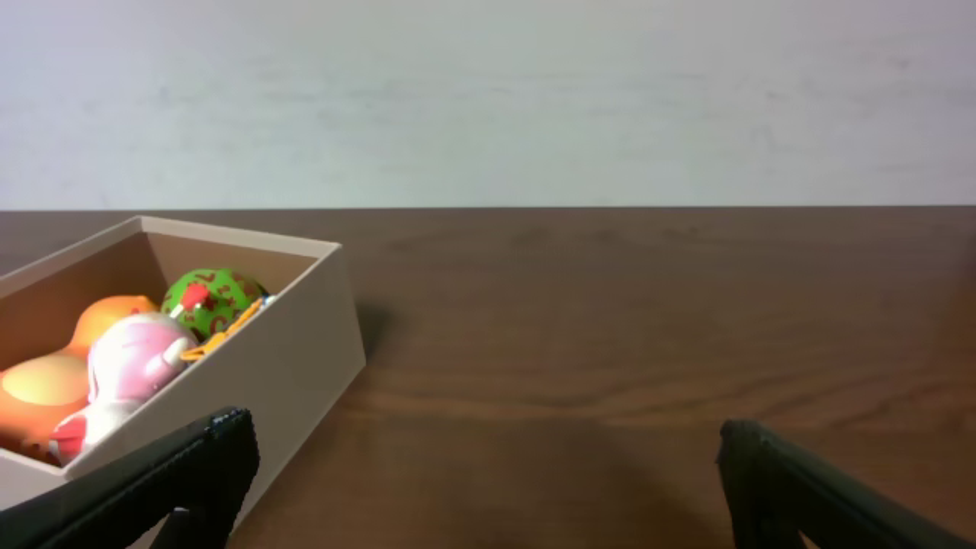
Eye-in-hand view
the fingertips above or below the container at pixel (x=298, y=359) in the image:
below
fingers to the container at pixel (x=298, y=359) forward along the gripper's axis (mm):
179
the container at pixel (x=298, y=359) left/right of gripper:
left
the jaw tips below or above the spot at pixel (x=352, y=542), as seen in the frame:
above
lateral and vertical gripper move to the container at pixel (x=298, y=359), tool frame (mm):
left 114 and down 102
